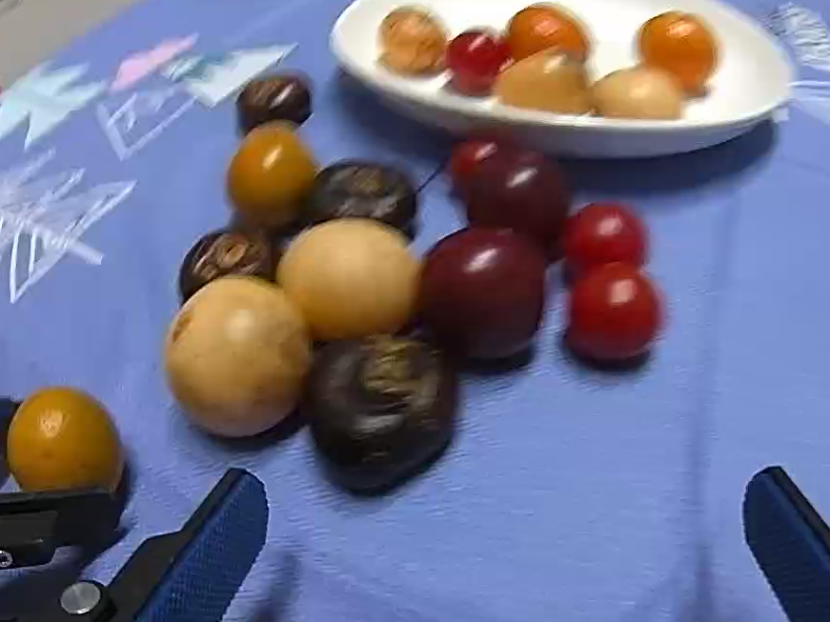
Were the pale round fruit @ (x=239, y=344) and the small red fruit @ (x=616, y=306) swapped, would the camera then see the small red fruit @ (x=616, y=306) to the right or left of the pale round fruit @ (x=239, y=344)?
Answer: left
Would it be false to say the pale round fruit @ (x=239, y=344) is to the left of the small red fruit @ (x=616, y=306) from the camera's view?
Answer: no
